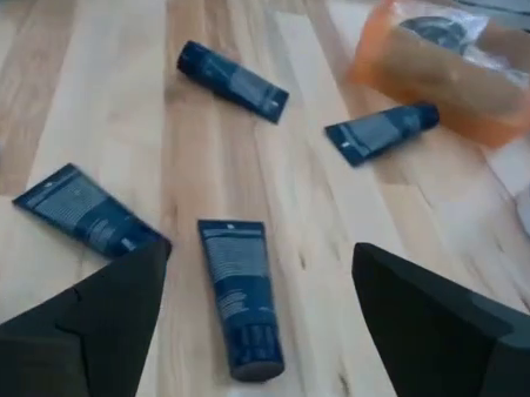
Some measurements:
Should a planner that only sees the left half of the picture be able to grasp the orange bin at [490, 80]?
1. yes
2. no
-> 2
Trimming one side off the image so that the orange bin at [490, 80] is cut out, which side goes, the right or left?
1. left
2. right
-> 2
